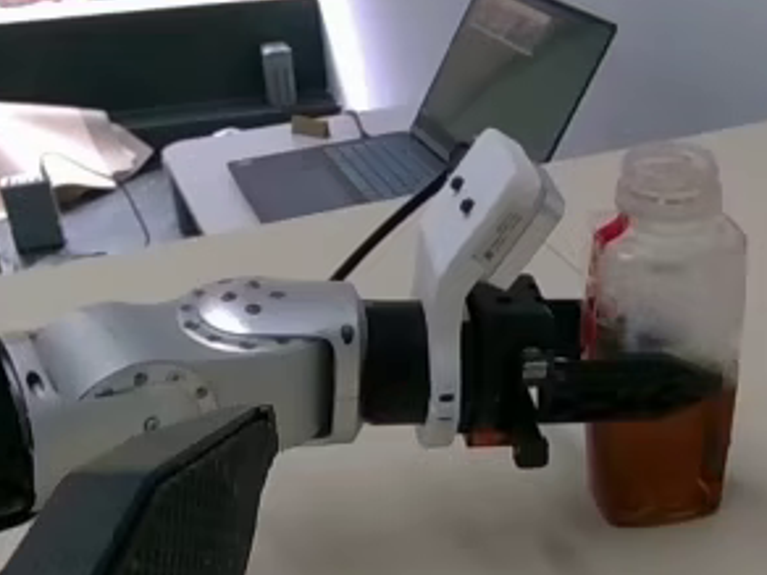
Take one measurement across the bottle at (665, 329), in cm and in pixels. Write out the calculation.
Real size: about 15.2 cm
Opposite edges: (665, 145), (665, 523)
Size in the image = 523 - 145 = 378 px
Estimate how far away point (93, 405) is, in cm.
31.9
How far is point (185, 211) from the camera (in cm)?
101.2
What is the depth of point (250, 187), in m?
0.995
